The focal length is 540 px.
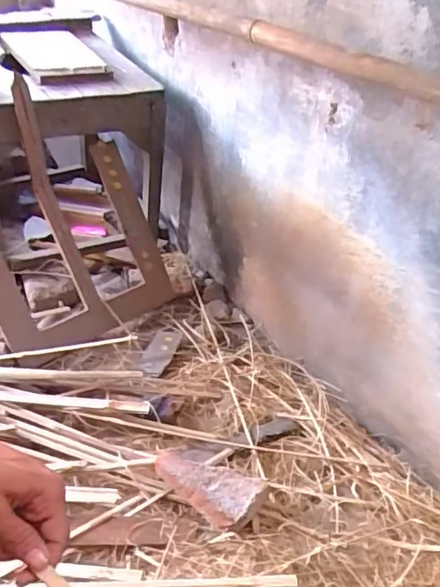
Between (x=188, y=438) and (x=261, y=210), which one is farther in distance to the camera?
(x=261, y=210)

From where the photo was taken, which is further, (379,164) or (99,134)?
(99,134)

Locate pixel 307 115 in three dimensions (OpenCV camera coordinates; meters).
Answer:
(0.153, -0.309, 0.965)

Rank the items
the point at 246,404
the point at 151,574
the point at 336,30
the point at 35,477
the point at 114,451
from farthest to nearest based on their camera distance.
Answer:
the point at 246,404, the point at 114,451, the point at 336,30, the point at 151,574, the point at 35,477

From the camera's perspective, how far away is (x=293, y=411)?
1.024 meters

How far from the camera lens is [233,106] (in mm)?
1135

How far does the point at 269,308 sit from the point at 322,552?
0.566 metres

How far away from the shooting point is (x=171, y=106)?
130.5 cm

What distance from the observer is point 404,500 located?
33.37 inches

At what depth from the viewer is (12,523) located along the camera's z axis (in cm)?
41.0

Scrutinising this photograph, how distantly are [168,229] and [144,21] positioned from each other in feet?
1.607

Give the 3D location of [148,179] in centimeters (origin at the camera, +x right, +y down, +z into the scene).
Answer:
(-17.4, -27.7, 135.8)

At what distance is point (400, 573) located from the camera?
2.523 feet

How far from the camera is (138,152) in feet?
4.283

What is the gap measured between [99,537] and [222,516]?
0.192 meters

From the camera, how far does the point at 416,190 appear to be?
78.4cm

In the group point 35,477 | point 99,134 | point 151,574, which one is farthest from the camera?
point 99,134

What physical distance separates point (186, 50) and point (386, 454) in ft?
3.065

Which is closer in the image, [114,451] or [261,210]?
[114,451]

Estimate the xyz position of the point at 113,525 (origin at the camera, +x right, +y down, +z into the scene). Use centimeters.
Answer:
(-16.9, 36.8, 83.9)

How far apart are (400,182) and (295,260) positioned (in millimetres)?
314

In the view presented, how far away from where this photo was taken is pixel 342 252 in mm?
954

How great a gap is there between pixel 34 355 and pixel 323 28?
80.0 centimetres
